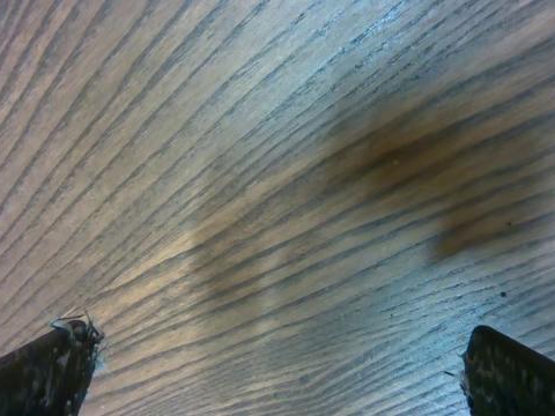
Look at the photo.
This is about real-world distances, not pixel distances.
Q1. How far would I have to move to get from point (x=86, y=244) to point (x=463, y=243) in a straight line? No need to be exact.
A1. 0.15 meters

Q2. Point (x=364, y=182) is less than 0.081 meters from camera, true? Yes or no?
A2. no

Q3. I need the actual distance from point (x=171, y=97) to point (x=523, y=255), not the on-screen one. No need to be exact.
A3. 0.13 meters

